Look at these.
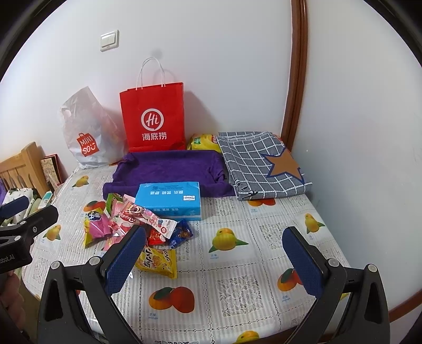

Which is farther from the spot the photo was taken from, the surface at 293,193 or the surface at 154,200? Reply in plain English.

Between the surface at 293,193 and the surface at 154,200, the more distant from the lens is the surface at 293,193.

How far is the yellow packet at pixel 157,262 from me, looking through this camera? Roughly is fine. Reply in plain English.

The z-distance from the camera to the yellow packet at pixel 157,262 is 0.24 meters.

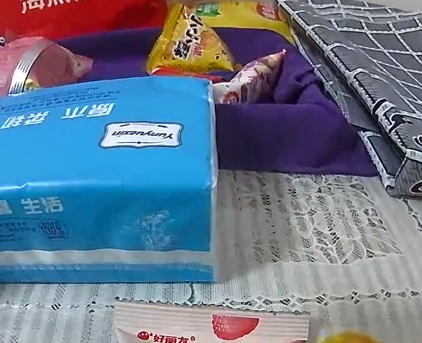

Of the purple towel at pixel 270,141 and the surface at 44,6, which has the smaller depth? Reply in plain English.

Out of the purple towel at pixel 270,141 and the surface at 44,6, closest to the camera is the purple towel at pixel 270,141.

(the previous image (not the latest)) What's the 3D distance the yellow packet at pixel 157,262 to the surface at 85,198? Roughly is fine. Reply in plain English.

Taking depth into account, the yellow packet at pixel 157,262 and the surface at 85,198 are 0.36 meters apart.

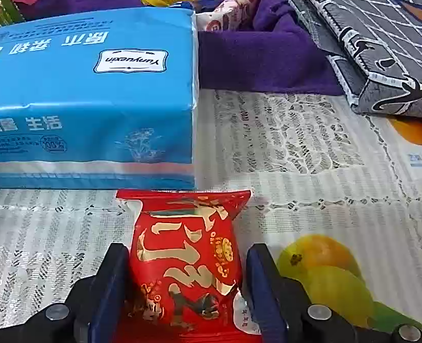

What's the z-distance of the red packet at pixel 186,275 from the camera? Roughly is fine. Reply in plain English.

The red packet at pixel 186,275 sits 0.10 meters from the camera.

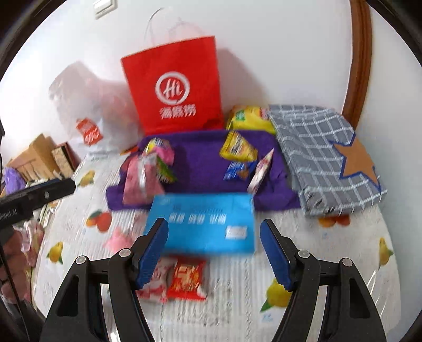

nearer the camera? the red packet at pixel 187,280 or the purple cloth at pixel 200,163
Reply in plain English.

In this photo, of the red packet at pixel 187,280 and the purple cloth at pixel 200,163, the one closer to the camera is the red packet.

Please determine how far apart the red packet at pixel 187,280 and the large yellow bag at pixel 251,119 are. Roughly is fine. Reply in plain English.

Straight-line distance, the red packet at pixel 187,280 to the large yellow bag at pixel 251,119: 0.40 meters.

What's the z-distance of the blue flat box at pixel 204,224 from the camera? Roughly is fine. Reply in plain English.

The camera is separated from the blue flat box at pixel 204,224 by 0.21 meters.

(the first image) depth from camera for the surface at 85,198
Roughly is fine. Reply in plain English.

By my estimate, the surface at 85,198 is 0.40 meters from the camera.

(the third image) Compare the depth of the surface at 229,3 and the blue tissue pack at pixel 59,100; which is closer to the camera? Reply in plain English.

In the comparison between the surface at 229,3 and the blue tissue pack at pixel 59,100, the closer to the camera is the blue tissue pack at pixel 59,100.

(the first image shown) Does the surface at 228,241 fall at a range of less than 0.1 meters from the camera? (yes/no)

No.

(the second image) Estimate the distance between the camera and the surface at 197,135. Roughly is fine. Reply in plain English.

The surface at 197,135 sits 0.12 meters from the camera.

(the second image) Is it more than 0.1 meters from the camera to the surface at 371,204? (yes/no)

Yes.

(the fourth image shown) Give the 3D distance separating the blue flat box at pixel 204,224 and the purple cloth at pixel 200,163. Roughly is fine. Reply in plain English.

The distance of the blue flat box at pixel 204,224 from the purple cloth at pixel 200,163 is about 0.19 meters.

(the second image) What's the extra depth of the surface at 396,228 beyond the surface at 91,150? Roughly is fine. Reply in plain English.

Depth-wise, the surface at 396,228 exceeds the surface at 91,150 by 0.05 meters.

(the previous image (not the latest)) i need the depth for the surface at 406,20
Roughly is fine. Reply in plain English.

Along the camera's viewing axis, the surface at 406,20 is 0.27 meters out.

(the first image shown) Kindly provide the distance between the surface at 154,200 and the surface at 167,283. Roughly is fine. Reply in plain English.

The surface at 154,200 and the surface at 167,283 are 0.18 meters apart.

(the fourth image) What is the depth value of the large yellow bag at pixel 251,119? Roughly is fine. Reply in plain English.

The large yellow bag at pixel 251,119 is at a depth of 0.41 meters.

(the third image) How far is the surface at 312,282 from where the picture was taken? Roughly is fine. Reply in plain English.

Along the camera's viewing axis, the surface at 312,282 is 0.12 meters out.

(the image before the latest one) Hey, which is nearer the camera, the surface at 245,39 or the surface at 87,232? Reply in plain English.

Depth-wise, of the surface at 245,39 and the surface at 87,232, the nearer is the surface at 87,232.

